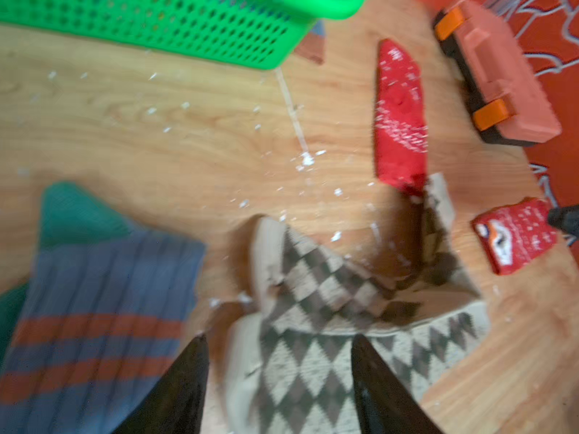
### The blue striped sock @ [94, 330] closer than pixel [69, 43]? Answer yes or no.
yes

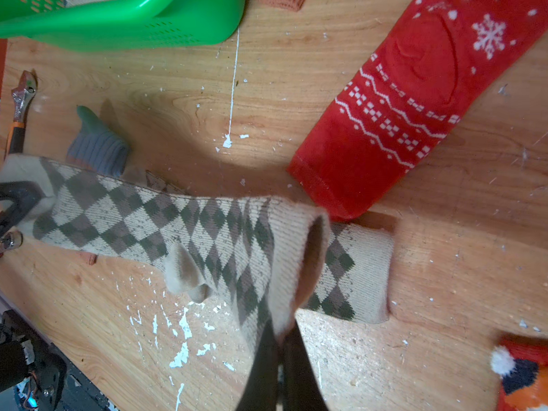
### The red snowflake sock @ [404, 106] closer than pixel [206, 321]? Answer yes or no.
yes

